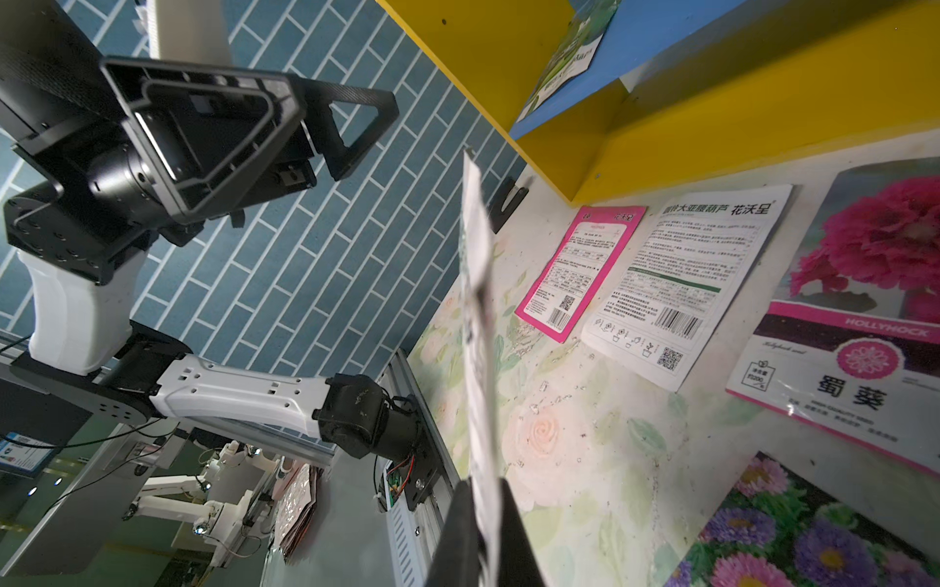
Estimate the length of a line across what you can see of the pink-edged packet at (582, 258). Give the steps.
True span ≈ 17.4 cm
Edge pixels: (538, 329), (616, 206)
Span in pixels = √((616 - 538)² + (329 - 206)²) = 146 px
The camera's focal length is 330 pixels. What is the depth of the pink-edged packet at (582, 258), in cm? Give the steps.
Distance from the camera = focal length · true span / span in pixels = 330 · 17.4 / 146 = 39.3 cm
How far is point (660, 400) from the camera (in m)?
0.260
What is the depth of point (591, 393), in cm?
31.5
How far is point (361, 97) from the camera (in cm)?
24.0
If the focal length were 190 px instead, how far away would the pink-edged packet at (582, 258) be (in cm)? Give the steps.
Distance from the camera = focal length · true span / span in pixels = 190 · 17.4 / 146 = 22.6 cm
